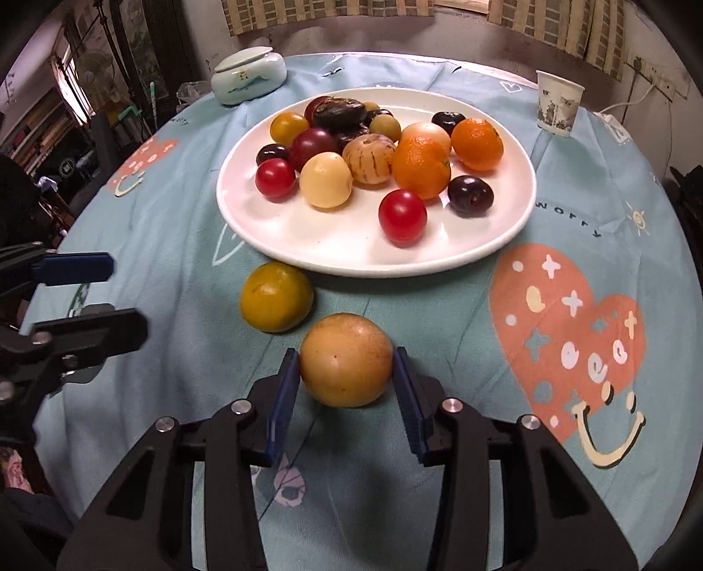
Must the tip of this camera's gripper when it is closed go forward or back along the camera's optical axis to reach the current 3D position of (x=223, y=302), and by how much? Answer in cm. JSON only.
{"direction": "forward", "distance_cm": 4.0}

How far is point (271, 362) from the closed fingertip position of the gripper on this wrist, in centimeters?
4.9

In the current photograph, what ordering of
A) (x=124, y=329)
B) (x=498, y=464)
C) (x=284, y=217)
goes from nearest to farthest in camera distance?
(x=124, y=329) → (x=498, y=464) → (x=284, y=217)

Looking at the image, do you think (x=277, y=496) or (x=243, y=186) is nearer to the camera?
(x=277, y=496)

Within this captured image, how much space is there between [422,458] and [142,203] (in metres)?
0.36

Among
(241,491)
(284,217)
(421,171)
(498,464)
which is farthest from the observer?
(284,217)

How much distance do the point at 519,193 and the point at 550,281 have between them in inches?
2.58

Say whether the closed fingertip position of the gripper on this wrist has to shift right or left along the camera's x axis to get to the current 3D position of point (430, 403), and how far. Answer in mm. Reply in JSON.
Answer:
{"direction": "right", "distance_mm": 26}

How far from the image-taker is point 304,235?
17.8 cm

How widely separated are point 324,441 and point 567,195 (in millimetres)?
279

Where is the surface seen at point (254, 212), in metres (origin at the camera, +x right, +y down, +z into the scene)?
(-0.070, -0.056, 0.189)

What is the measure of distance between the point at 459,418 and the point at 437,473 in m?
0.07

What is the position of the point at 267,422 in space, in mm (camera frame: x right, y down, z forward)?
(-25, 42, 73)

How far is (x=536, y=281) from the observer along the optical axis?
0.15m

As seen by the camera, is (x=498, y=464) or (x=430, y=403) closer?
(x=430, y=403)

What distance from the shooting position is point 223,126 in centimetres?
30.8

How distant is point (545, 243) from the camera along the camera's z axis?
159mm

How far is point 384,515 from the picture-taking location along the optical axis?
3.91 inches

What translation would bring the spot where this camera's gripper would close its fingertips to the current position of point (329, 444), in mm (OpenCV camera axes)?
(-11, 45, -7)

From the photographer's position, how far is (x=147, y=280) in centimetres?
18.8

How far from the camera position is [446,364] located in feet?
0.44

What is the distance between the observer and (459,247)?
155 millimetres

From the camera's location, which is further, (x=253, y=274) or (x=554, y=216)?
(x=554, y=216)

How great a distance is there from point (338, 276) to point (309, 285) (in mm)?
27

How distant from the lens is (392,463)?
114mm

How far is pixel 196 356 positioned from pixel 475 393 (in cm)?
16.8

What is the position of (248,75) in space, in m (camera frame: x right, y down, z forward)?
(-0.158, -0.335, 0.310)
